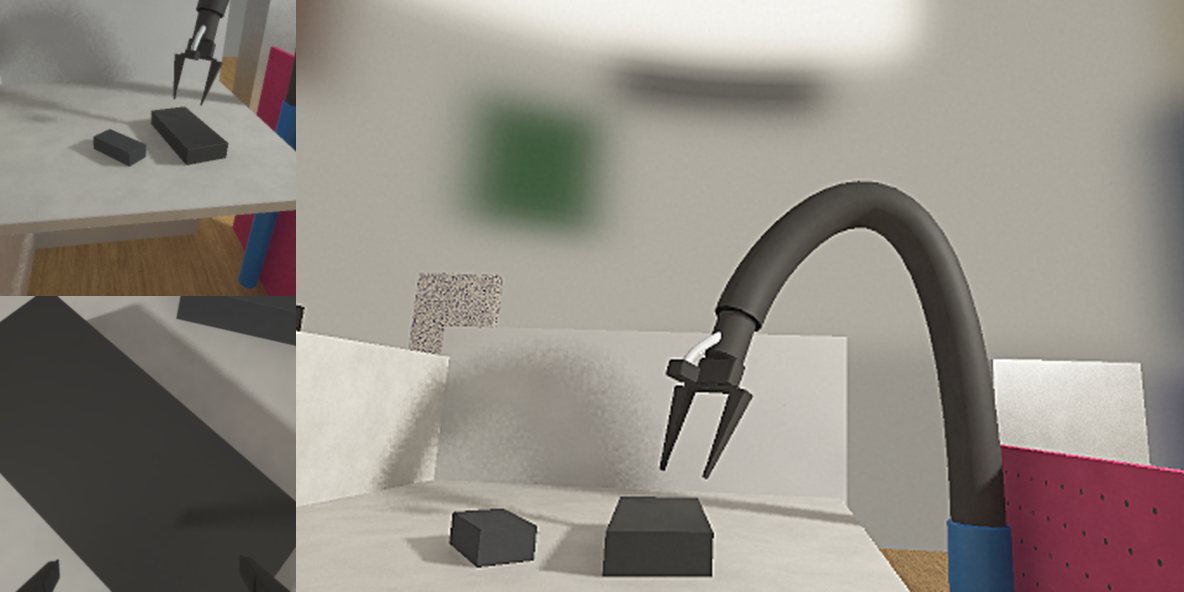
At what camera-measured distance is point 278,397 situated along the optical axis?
23.1 cm

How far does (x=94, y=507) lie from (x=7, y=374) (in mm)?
106

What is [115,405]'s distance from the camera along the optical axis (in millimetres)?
176

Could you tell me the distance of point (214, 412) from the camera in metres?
0.225

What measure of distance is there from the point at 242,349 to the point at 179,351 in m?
0.058

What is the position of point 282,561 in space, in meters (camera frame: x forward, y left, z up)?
(0.153, -0.078, -0.068)

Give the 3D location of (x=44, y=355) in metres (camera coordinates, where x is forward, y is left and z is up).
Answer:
(0.184, 0.071, 0.060)

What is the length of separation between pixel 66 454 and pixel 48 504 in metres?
0.031

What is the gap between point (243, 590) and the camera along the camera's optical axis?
0.486 ft

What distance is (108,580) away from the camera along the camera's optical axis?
0.147 m

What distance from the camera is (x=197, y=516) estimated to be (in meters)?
0.158

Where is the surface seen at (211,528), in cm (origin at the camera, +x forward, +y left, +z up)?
(15.7, -3.8, -5.0)

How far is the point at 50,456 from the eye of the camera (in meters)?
0.165

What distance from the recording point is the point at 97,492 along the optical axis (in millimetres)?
160

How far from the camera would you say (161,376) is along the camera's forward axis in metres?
0.233
